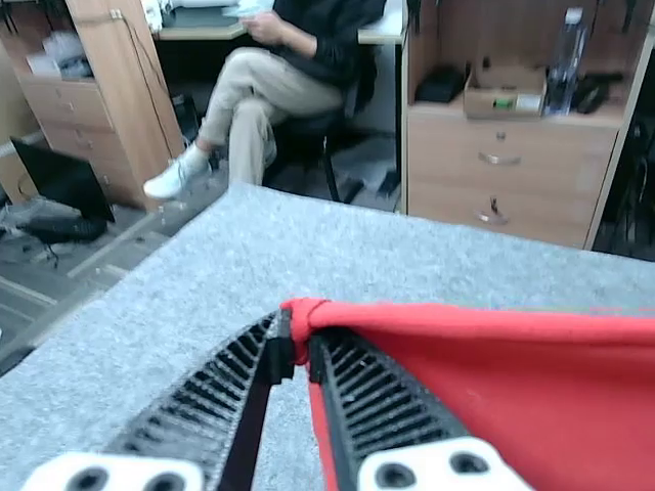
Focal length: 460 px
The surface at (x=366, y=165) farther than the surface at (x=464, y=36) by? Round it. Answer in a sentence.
Along the optical axis, the surface at (x=366, y=165) is offset behind the surface at (x=464, y=36) by 0.7 meters.

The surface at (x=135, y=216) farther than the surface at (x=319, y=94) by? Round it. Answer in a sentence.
Along the optical axis, the surface at (x=135, y=216) is offset behind the surface at (x=319, y=94) by 0.4 meters.

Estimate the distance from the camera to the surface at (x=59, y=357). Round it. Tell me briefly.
The depth of the surface at (x=59, y=357) is 0.6 meters.

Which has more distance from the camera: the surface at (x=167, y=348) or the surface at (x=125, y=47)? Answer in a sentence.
Of the surface at (x=125, y=47) and the surface at (x=167, y=348), the one sitting further away is the surface at (x=125, y=47).

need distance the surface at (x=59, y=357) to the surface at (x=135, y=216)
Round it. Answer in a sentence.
As the crow flies, the surface at (x=59, y=357) to the surface at (x=135, y=216) is 1.6 meters.

